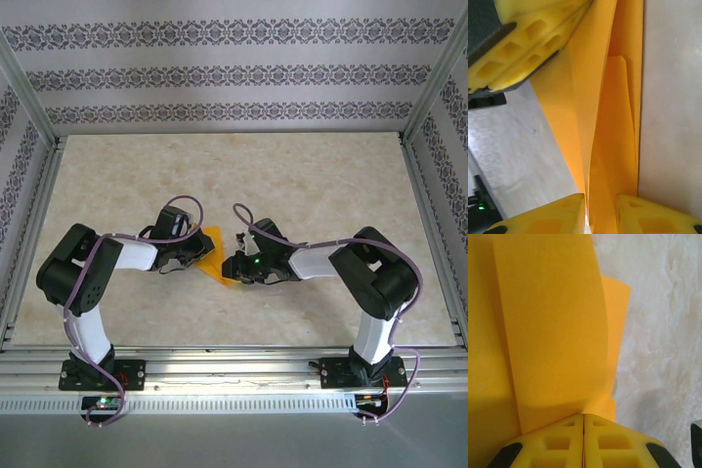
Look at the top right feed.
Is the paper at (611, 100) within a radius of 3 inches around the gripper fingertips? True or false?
True
